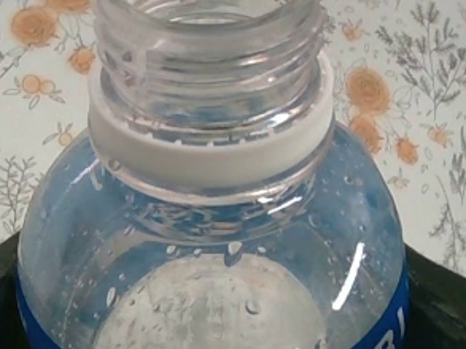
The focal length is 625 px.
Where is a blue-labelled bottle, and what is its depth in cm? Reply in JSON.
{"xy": [212, 237], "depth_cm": 8.7}
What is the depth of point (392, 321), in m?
0.091
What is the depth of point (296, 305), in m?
0.086
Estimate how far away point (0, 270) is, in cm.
10.1
